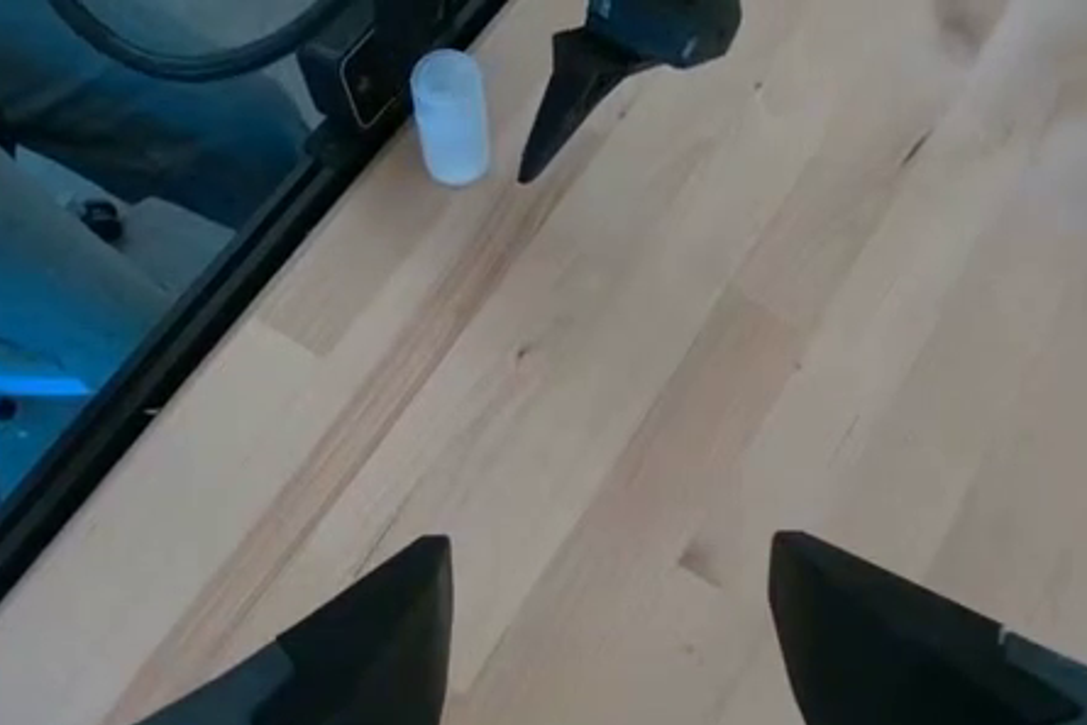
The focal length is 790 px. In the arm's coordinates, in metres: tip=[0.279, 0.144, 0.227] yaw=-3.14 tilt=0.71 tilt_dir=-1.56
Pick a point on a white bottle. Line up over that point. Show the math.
White bottle: at (448, 81)
Where the gripper would land: (577, 672)
Offset right in the image ≈ -0.059 m
Offset up in the image ≈ 0.249 m
Image right, in the arm's axes = (cos(yaw), sin(yaw)) = (cos(-3.14), sin(-3.14)) = (-1.000, -0.002)
Image up, in the arm's axes = (-sin(yaw), cos(yaw)) = (0.002, -1.000)
Move = offset right × image right + offset up × image up = -0.059 × (-1.000, -0.002) + 0.249 × (0.002, -1.000) = (0.059, -0.249) m
New position = tip + move = (0.279, 0.144) + (0.059, -0.249) = (0.338, -0.105) m
Distance to move = √(0.059² + (-0.249)²) = 0.256 m
Lined up already (within 0.02 m)? 0.256 ≥ 0.02, so no
